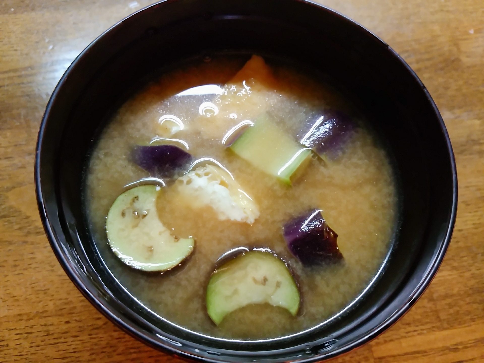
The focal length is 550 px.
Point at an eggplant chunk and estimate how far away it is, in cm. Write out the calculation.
Pixel: (251, 285)
Endpoints: (206, 292), (293, 278)
Size in the image = √((293 - 206)² + (292 - 278)²) = 88 px
Actual size ≈ 2.5 cm
Distance = focal length × actual size / size in the image = 550 × 2.5 / 88 = 15.6 cm
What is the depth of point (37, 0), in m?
0.189
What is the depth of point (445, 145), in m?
0.150
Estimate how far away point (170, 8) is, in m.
0.160
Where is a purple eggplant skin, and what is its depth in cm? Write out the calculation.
Pixel: (160, 158)
Endpoints: (132, 157), (190, 160)
Size in the image = √((190 - 132)² + (160 - 157)²) = 58 px
Actual size ≈ 1.8 cm
Distance = focal length × actual size / size in the image = 550 × 1.8 / 58 = 17.1 cm
